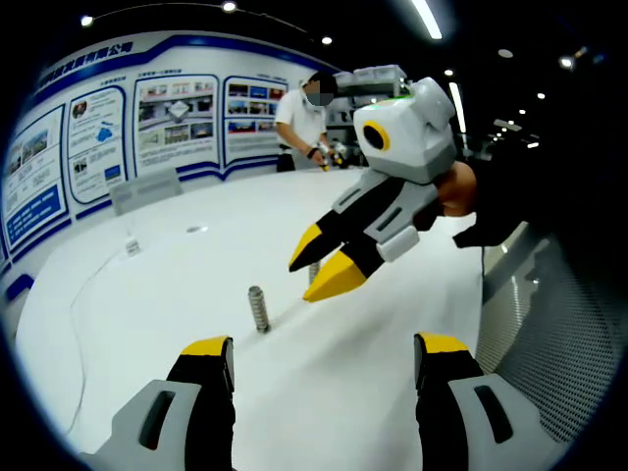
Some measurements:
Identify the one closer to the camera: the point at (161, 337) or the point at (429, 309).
the point at (161, 337)
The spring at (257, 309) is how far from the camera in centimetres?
19.5 centimetres
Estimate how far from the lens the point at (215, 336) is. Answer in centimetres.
19.6 centimetres
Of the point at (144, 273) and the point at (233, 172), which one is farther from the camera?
the point at (233, 172)
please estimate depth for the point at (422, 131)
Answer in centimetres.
12.1 centimetres
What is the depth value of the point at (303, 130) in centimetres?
137.3 centimetres
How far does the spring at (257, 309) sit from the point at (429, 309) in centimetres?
21.3 centimetres
